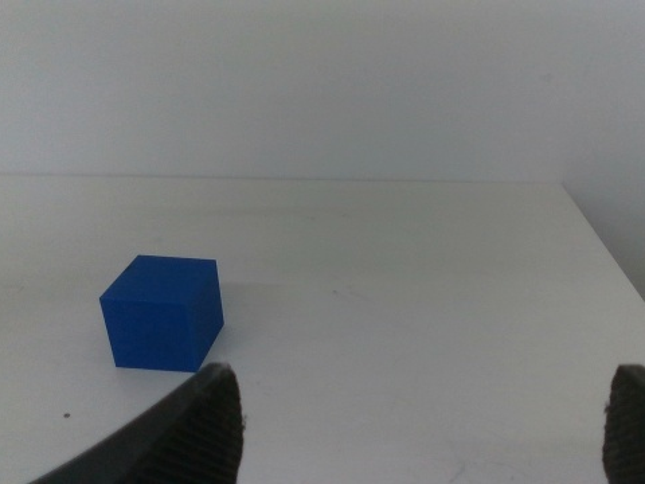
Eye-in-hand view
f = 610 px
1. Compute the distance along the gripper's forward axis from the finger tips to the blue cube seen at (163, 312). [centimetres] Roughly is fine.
21 centimetres
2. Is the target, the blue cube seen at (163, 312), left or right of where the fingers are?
left
